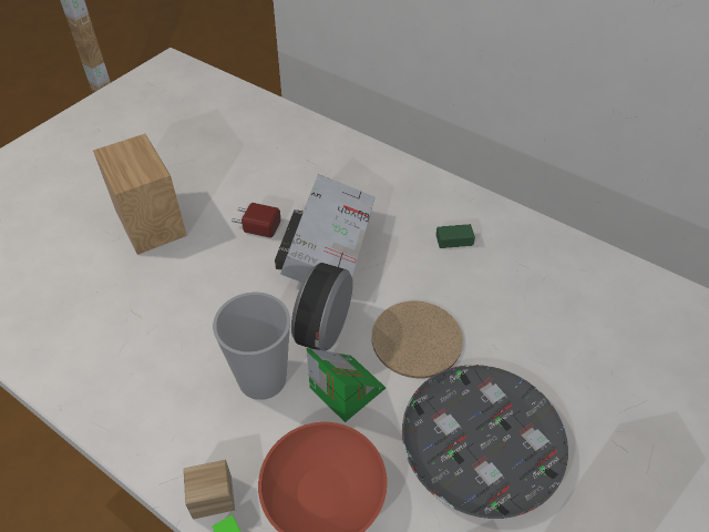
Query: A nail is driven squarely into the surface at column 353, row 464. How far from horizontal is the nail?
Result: 59 degrees
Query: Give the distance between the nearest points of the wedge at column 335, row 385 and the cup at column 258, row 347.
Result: 17 mm
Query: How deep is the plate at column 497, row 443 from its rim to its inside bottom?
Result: 10 mm
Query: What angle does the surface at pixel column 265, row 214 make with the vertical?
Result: 90 degrees
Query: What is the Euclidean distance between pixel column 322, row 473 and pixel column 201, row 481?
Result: 107 mm
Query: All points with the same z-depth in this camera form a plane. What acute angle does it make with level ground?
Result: 41 degrees
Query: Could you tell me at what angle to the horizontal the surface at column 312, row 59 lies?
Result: 90 degrees
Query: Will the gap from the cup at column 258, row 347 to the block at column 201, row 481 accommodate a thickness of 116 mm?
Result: no
